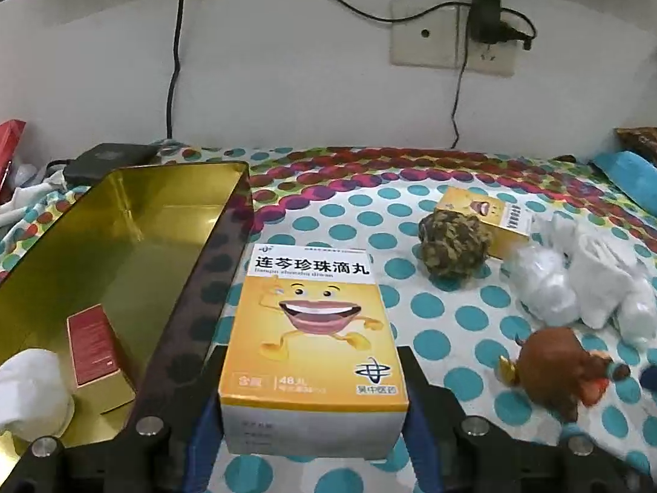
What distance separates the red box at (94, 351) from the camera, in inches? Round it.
The red box at (94, 351) sits about 7 inches away.

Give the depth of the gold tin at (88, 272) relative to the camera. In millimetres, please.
Around 294 millimetres.

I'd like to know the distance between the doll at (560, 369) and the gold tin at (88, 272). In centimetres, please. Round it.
The distance is about 37 centimetres.

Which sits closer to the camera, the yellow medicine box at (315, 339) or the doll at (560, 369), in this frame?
I'd say the yellow medicine box.

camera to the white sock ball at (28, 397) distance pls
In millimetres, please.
Approximately 142 millimetres.

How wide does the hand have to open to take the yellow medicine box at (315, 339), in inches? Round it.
I'd put it at 2 inches.

